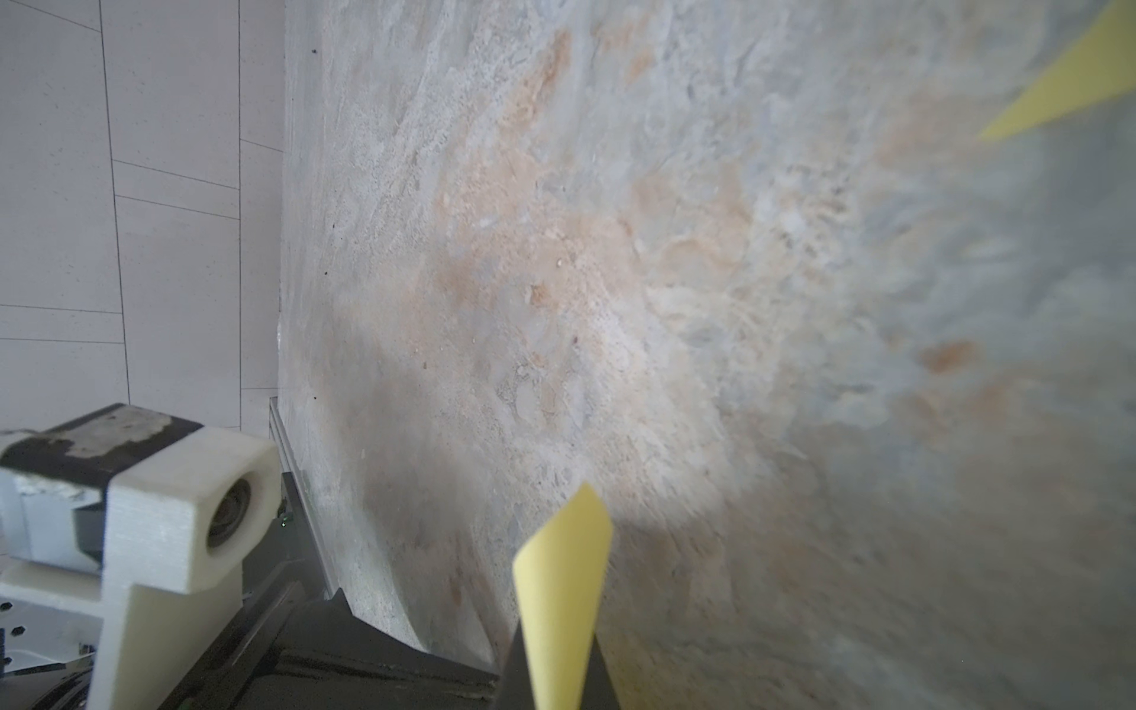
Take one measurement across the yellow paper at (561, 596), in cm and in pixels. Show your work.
Actual span ≈ 1.7 cm
Edges: (516, 588), (599, 603)
Span in the image = √((599 − 516)² + (603 − 588)²) = 84 px
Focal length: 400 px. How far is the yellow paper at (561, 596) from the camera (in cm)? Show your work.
Distance = focal length × actual span ÷ span in the image = 400 × 1.7 ÷ 84 = 8.1 cm
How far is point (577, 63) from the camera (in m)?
0.112
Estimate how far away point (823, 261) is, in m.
0.068
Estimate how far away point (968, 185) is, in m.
0.055
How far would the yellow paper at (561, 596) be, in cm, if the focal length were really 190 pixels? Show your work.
Distance = focal length × actual span ÷ span in the image = 190 × 1.7 ÷ 84 = 3.8 cm
